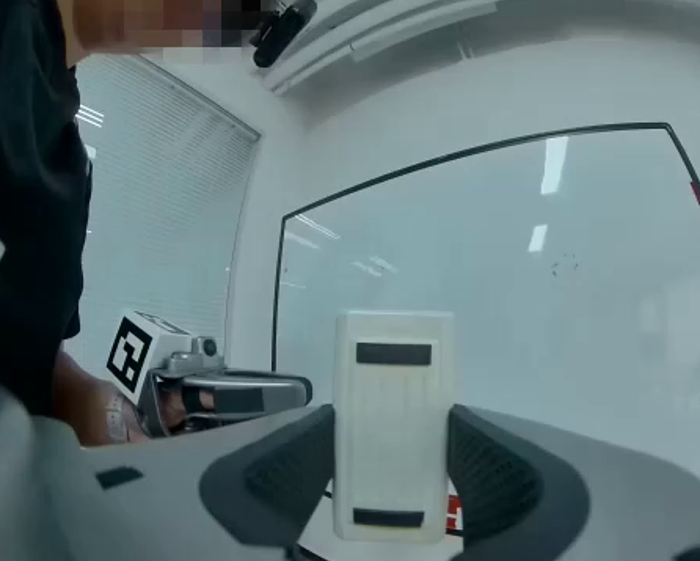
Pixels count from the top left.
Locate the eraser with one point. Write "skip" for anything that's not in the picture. (393, 377)
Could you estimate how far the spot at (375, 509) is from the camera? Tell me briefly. Its depth is about 0.091 meters.
